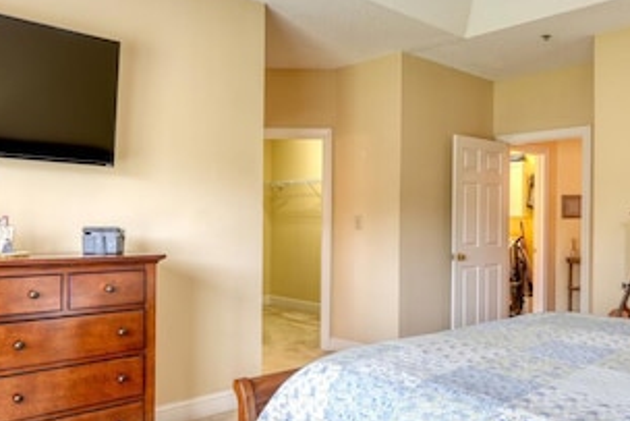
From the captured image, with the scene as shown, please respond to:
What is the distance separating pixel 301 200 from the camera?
7.67m

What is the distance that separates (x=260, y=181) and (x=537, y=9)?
223cm

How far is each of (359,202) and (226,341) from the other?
201 cm

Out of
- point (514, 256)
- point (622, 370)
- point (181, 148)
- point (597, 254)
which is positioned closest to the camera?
point (622, 370)

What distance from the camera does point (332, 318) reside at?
5.36m

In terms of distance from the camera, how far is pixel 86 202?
10.3 feet

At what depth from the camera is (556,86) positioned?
5.16 m

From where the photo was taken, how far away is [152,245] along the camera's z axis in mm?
3385

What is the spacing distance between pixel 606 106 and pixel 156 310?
3.42 meters

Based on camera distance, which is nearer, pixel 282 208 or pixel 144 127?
pixel 144 127

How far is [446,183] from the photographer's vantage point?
524 cm

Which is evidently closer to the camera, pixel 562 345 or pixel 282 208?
pixel 562 345

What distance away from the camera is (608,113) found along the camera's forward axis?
13.4ft

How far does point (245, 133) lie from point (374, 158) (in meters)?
1.62

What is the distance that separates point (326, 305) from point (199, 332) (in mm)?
1995

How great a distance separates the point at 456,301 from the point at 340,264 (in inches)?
44.1

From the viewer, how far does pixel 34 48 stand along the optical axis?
2.80 meters

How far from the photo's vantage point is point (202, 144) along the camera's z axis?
3.57m

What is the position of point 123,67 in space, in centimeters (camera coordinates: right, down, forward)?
(-102, -77, 327)

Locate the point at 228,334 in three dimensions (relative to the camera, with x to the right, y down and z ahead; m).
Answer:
(-0.52, 0.78, 3.67)

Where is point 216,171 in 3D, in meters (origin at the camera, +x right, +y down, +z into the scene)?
(-0.59, -0.24, 3.62)

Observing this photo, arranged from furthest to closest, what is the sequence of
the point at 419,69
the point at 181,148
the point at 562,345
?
the point at 419,69
the point at 181,148
the point at 562,345

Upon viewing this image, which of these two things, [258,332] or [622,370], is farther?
[258,332]
